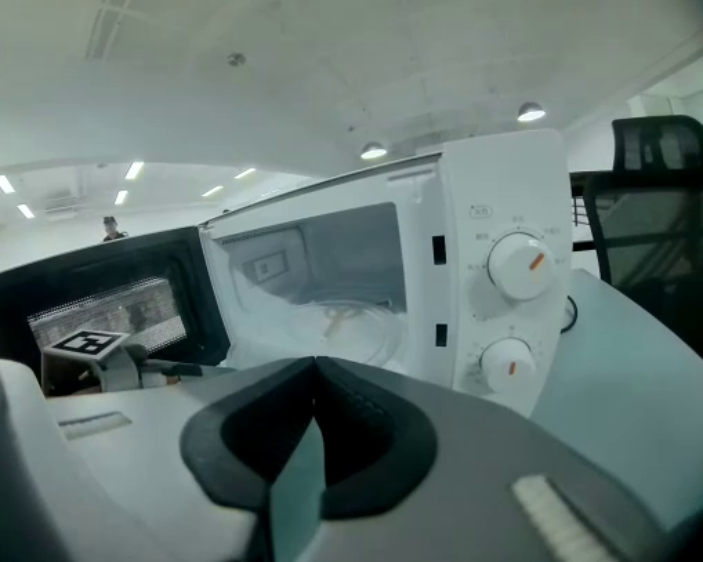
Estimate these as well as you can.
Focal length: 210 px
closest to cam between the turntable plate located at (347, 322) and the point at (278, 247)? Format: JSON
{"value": "turntable plate located at (347, 322)"}
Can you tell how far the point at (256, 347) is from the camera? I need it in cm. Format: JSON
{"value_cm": 31.0}
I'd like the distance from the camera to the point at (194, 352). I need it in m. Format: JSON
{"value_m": 0.279}
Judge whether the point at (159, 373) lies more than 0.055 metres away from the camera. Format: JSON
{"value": true}
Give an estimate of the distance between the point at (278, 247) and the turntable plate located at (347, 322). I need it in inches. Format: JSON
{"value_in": 9.9}
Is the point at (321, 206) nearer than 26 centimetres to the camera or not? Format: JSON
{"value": true}
